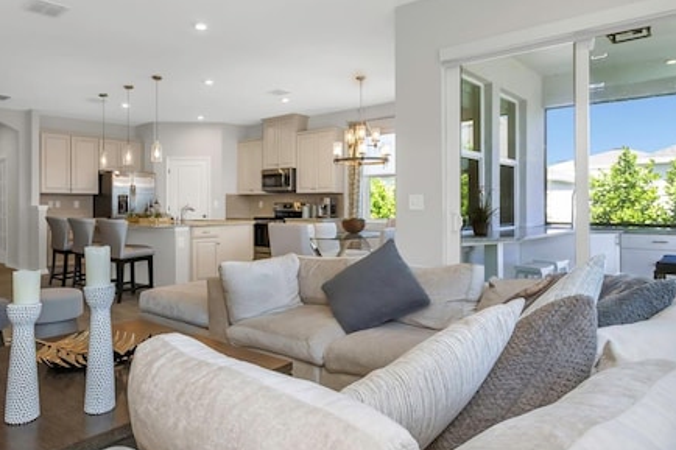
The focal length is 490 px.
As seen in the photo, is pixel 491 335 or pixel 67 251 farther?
pixel 67 251

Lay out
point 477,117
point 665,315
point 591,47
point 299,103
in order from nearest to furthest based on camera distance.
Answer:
point 665,315 → point 591,47 → point 477,117 → point 299,103

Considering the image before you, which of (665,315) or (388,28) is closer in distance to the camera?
(665,315)

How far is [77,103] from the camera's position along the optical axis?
700cm

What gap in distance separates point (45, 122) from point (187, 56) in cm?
437

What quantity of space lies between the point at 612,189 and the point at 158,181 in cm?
738

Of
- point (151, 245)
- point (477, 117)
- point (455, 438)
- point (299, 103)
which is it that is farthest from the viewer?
point (299, 103)

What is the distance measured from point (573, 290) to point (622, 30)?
241 cm

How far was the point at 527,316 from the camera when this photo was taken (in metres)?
1.28

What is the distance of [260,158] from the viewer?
28.5 ft

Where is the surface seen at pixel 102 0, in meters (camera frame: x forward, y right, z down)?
(3.49, -1.82, -1.73)

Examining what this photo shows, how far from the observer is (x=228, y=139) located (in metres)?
8.94

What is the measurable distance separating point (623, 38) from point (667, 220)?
3.89 feet

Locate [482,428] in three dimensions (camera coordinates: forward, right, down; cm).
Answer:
(107, 29, 42)

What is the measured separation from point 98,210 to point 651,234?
26.2ft

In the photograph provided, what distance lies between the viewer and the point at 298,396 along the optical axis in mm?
759

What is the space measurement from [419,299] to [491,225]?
1.56 m

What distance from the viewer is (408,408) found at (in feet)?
3.03

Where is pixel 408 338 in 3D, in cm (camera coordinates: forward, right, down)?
(255, 35, 57)

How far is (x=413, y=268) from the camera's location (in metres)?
3.05

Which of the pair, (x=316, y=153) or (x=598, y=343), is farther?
(x=316, y=153)

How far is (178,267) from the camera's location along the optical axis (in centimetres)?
578

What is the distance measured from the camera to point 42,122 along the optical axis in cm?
766
